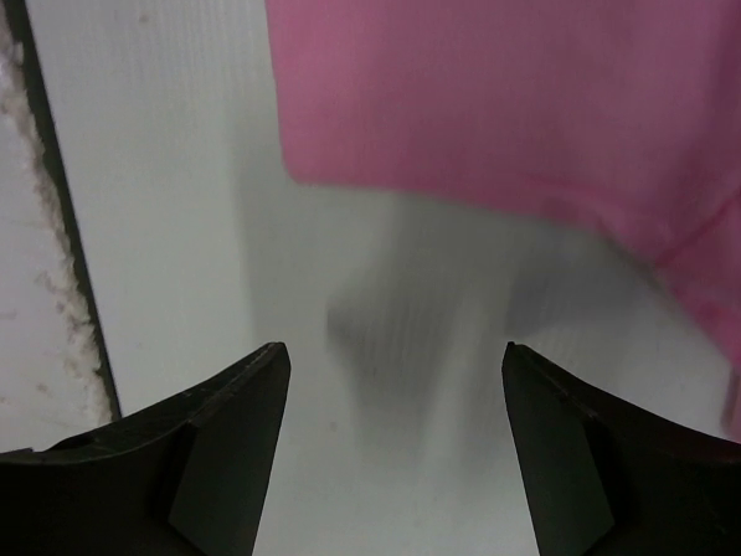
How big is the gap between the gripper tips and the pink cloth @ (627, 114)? 8.9 cm
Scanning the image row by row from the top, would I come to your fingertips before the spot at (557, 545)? yes
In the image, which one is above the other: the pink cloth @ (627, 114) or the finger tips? the pink cloth @ (627, 114)
